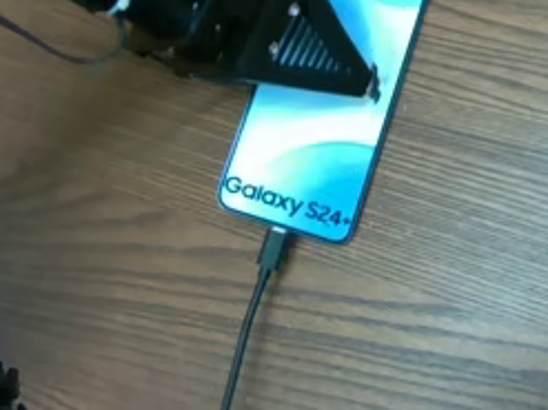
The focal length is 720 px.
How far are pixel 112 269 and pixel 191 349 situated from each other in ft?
0.237

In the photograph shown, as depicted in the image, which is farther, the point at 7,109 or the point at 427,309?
the point at 7,109

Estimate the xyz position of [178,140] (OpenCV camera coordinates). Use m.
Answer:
(-0.056, -0.040, 0.452)

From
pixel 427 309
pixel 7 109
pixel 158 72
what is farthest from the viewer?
pixel 7 109

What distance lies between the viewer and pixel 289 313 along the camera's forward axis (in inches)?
16.08

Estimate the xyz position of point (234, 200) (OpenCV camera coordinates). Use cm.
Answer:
(-2.1, -0.3, 41.5)

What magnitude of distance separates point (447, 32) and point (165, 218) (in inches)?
7.86

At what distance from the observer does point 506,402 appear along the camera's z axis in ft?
1.171

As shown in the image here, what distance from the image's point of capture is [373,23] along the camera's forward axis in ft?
1.312

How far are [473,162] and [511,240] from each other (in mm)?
46

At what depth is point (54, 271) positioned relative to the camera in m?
0.474

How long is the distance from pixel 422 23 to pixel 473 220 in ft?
0.385

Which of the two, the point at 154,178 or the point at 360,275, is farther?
the point at 154,178

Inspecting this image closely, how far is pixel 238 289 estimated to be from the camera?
0.423 meters

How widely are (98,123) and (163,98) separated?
1.85 inches

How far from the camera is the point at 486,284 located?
1.206 feet

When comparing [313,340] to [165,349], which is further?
[165,349]

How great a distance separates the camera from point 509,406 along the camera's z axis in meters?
0.356

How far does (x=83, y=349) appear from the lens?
1.503 ft

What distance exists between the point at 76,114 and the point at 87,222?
0.072 m

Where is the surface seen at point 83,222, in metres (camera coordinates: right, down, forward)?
(-0.115, 0.009, 0.471)

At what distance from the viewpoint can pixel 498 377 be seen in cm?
36.0

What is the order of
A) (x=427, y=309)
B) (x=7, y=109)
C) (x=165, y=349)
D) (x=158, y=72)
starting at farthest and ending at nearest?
1. (x=7, y=109)
2. (x=158, y=72)
3. (x=165, y=349)
4. (x=427, y=309)
